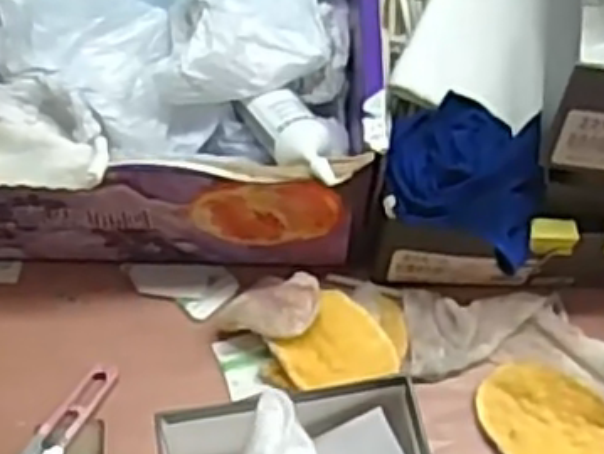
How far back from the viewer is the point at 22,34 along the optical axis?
2.267ft

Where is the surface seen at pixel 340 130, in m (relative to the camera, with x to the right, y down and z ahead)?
(0.027, -0.069, 0.741)

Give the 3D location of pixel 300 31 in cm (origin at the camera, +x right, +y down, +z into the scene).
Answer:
(-0.1, -13.2, 69.9)

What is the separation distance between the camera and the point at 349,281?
747mm

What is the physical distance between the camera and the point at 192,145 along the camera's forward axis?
2.309ft

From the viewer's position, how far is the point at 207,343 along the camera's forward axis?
73.2 cm

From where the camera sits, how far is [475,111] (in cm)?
72.2

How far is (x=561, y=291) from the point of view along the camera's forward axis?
0.77 m

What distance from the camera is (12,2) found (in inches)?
28.08

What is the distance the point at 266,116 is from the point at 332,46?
3.58 inches

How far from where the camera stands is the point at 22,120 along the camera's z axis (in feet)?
2.18

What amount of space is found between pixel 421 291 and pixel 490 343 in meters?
0.06

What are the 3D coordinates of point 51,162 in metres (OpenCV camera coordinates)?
(-0.153, -0.040, 0.627)

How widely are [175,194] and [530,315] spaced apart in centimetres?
26.5

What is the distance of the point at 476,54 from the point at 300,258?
0.19 metres

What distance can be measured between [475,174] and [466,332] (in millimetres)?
118

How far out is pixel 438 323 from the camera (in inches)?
28.91
